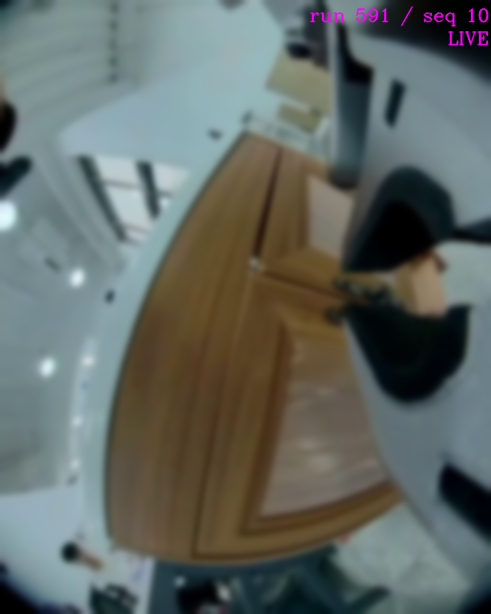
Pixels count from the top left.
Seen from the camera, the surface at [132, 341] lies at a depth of 10.9 centimetres.
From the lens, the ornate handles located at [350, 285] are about 16.1 centimetres away.
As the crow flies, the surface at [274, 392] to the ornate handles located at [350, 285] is 13.3 centimetres.
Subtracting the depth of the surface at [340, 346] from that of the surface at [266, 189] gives 3.0 centimetres.
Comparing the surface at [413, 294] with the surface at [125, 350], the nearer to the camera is the surface at [125, 350].
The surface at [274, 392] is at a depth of 12.5 centimetres.
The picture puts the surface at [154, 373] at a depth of 10.7 centimetres.
